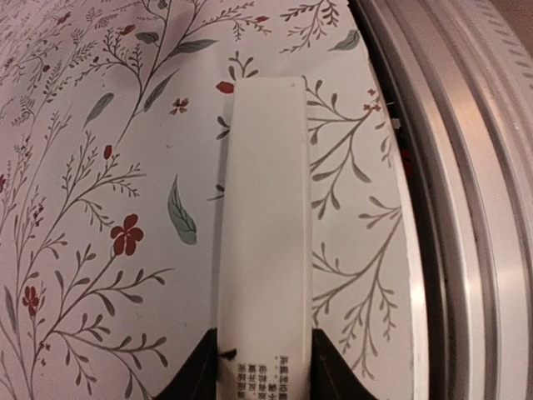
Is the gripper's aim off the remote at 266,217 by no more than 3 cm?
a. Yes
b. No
b.
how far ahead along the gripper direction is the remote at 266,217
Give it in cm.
1.5 cm.
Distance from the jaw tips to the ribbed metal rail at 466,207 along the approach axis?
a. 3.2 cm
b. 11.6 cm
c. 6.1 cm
a.
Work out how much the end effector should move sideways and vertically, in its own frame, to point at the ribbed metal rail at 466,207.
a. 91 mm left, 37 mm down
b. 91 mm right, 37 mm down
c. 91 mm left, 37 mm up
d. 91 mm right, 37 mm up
d.
